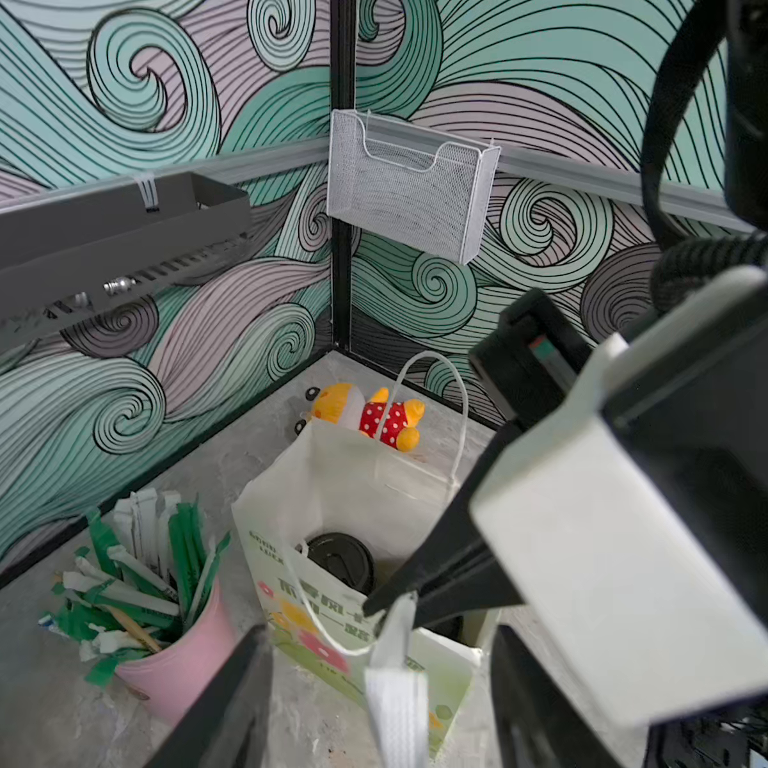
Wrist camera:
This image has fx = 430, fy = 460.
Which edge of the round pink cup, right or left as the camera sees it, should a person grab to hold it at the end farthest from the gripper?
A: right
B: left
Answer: B: left
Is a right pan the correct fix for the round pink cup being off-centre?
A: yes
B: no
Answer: B: no
